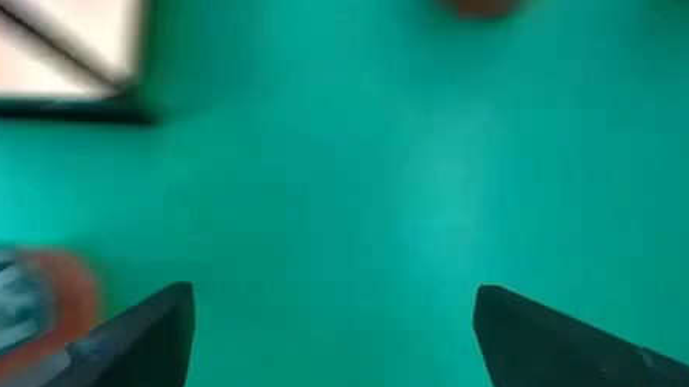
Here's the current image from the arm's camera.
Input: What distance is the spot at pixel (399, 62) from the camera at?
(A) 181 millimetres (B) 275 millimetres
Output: (B)
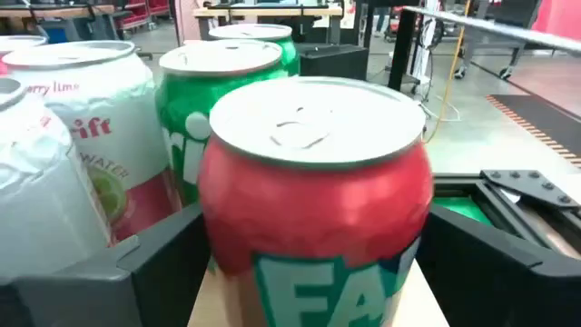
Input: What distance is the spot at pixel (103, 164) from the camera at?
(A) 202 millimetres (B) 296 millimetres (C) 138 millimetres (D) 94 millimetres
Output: (C)
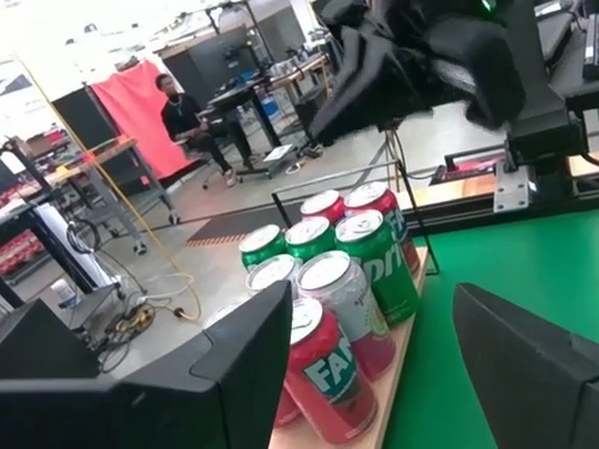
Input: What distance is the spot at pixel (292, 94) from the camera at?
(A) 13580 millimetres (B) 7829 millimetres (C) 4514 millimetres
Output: (C)
